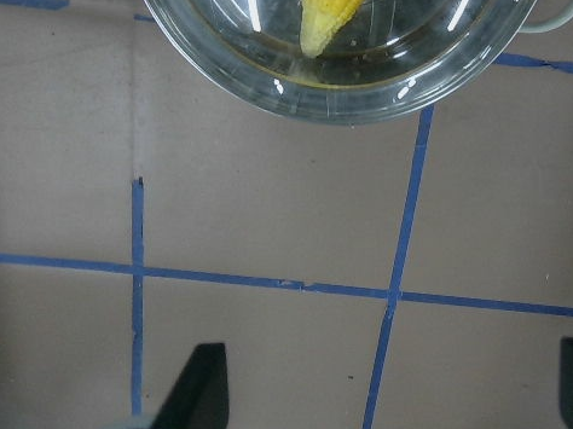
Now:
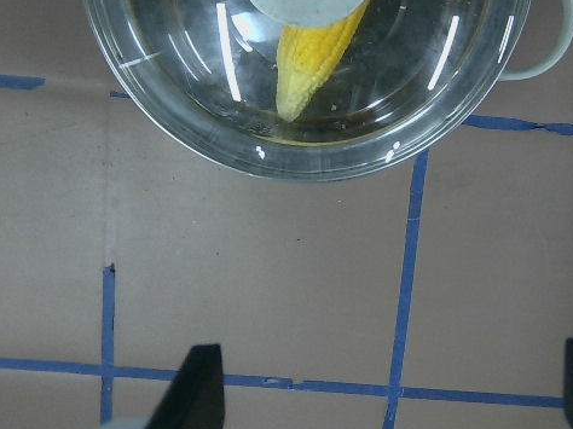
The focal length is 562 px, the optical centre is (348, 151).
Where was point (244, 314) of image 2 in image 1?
[262, 225]
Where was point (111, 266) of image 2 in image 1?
[140, 179]
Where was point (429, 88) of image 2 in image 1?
[448, 36]
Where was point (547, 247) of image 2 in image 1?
[541, 175]
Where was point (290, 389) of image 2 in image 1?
[302, 290]
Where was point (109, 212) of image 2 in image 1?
[136, 130]
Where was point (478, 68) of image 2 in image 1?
[497, 22]
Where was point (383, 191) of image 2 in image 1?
[394, 120]
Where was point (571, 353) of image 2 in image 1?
on the gripper
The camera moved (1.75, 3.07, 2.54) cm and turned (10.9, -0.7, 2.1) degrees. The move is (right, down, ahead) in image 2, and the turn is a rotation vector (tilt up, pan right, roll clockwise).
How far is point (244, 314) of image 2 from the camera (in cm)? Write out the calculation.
In image 1: (262, 225)
Lens distortion: small
Corrected for the turn = (262, 225) rotated by (-10.9, 0.7, -2.1) degrees = (270, 341)
Parallax in y = 341 - 314 = 27 px
Pixels from centre = 341 - 151 = 190 px
Depth = (focal length * move down - pixels from centre * move ahead) / parallax = (562 * 3.07 - 190 * 2.54) / 27 = (1725.34 - 482.6) / 27 = 1242.74 / 27 = 46.0 cm
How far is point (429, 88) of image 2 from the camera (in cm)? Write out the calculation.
In image 1: (448, 36)
Lens distortion: small
Corrected for the turn = (448, 36) rotated by (-10.9, 0.7, -2.1) degrees = (451, 141)
Parallax in y = 141 - 88 = 53 px
Pixels from centre = 141 - 151 = -10 px
Depth = (focal length * move down - pixels from centre * move ahead) / parallax = (562 * 3.07 - (-10) * 2.54) / 53 = (1725.34 - (-25.4)) / 53 = 1750.74 / 53 = 33.0 cm
